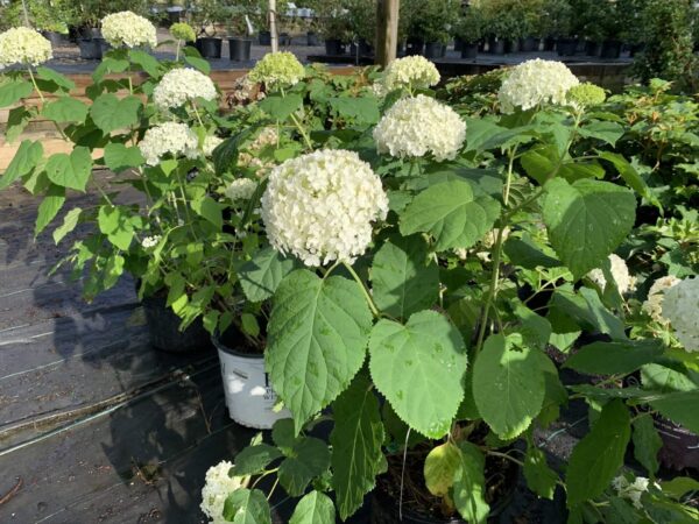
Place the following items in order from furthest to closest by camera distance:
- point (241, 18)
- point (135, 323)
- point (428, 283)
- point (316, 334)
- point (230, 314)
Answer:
point (241, 18) → point (135, 323) → point (230, 314) → point (428, 283) → point (316, 334)

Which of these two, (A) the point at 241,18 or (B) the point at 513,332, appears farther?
(A) the point at 241,18

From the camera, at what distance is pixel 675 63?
16.0ft

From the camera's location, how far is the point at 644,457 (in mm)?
1122

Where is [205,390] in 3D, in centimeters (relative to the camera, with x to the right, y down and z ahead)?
(-61, 54, 231)

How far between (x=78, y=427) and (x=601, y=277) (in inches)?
76.5

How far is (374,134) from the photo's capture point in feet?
4.05

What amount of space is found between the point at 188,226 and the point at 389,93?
894 mm

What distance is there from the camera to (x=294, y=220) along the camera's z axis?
0.91 m

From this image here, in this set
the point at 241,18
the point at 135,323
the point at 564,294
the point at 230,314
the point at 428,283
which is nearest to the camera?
the point at 428,283

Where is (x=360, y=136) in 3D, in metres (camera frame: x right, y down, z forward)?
(0.03, -0.34, 1.49)

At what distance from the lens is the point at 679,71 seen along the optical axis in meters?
4.72

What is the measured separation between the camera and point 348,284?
0.93 metres

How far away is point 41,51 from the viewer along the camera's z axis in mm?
1960

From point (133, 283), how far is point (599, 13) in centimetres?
1059

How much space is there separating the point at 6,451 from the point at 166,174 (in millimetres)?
1159

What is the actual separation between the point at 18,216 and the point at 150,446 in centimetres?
276

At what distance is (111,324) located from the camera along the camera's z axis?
2760 millimetres

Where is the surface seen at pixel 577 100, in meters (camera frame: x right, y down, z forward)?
(0.49, -0.35, 1.17)

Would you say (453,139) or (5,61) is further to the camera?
(5,61)

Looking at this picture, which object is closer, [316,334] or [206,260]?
[316,334]

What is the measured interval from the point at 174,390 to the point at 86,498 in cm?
57

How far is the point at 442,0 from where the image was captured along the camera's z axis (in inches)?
366
